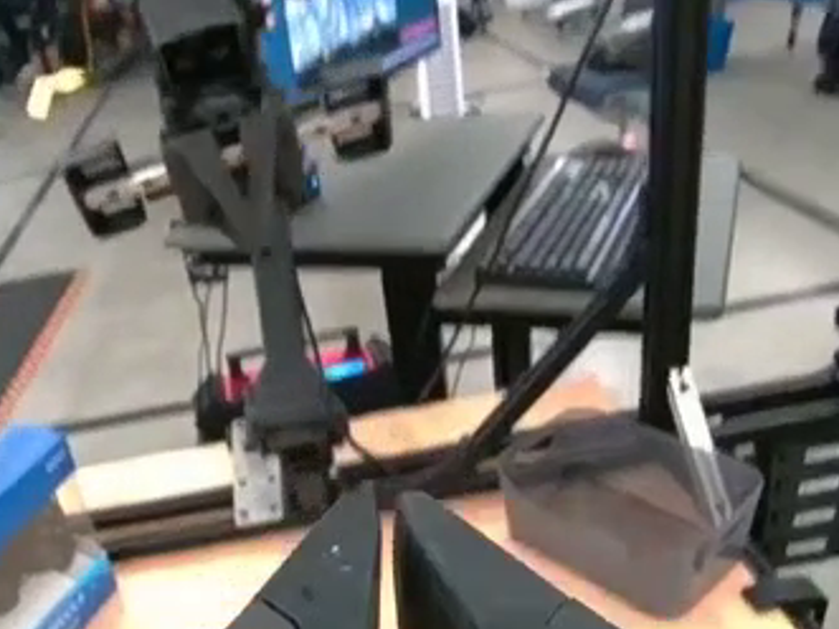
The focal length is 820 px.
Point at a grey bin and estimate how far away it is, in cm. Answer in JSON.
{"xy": [602, 500], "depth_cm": 80.3}
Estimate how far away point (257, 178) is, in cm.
43.1
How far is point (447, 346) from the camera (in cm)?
115.9
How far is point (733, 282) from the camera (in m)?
2.980
